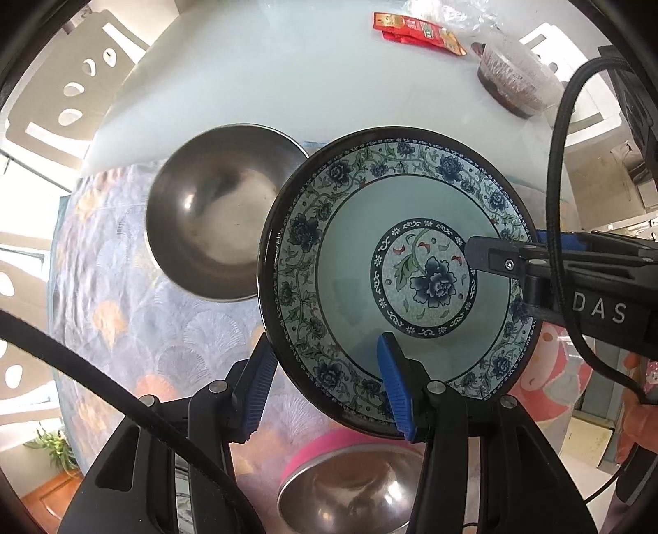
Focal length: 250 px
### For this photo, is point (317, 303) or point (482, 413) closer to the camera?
point (482, 413)

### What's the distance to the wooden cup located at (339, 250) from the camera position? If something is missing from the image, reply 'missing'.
missing

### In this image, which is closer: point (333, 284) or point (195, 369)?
point (333, 284)

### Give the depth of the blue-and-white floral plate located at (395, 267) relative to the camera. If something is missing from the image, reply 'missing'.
approximately 147 mm

